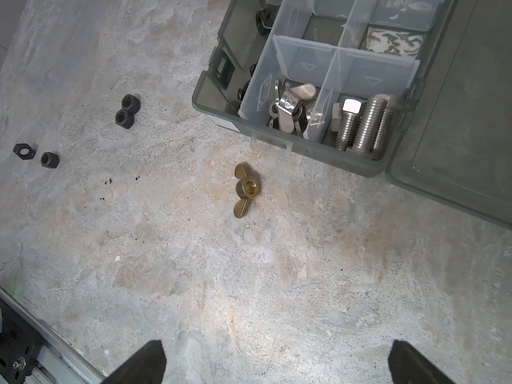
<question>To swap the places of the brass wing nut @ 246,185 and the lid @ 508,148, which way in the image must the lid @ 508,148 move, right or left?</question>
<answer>left</answer>
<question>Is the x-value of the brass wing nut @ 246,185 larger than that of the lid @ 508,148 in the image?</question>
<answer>no</answer>
